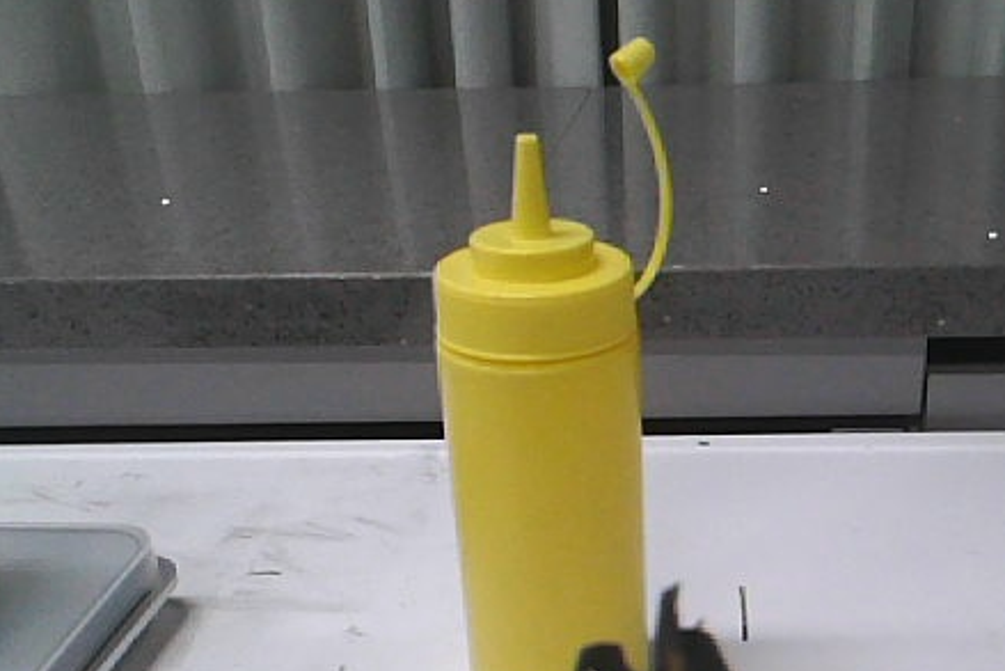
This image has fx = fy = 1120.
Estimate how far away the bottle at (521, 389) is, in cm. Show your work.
Actual span: about 6.3 cm
Edge pixels: (441, 385), (642, 397)
Apparent span = sqrt((642 - 441)^2 + (397 - 385)^2) = 201 px
Depth = focal length * actual span / apparent span = 1120 * 6.3 / 201 = 35.1 cm
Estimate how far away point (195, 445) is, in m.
0.613
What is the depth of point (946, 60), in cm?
114.4
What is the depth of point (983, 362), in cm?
59.7
